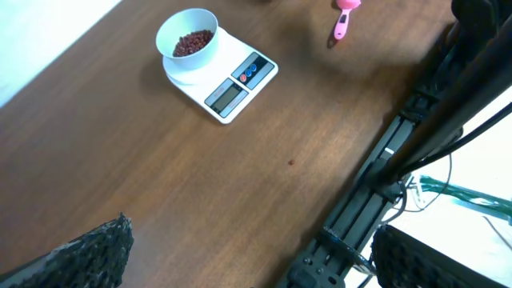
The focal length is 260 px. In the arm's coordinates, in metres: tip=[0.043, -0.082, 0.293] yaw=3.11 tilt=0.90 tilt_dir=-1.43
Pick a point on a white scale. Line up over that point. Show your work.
White scale: pixel (221, 85)
Where the gripper would land: (299, 256)
Offset right in the picture ≈ -0.127 m
Offset up in the picture ≈ 0.293 m
Picture right, in the arm's axes = (cos(yaw), sin(yaw)) = (cos(3.11), sin(3.11)) = (-1.000, 0.032)
Picture up, in the arm's axes = (-sin(yaw), cos(yaw)) = (-0.032, -1.000)
Move = offset right * picture right + offset up * picture up = -0.127 * (-1.000, 0.032) + 0.293 * (-0.032, -1.000) = (0.118, -0.297) m
New position = tip + move = (0.043, -0.082) + (0.118, -0.297) = (0.161, -0.379) m
Distance to move = sqrt(0.118^2 + (-0.297)^2) = 0.320 m
Lined up already (within 0.02 m)? 0.320 >= 0.02, so no
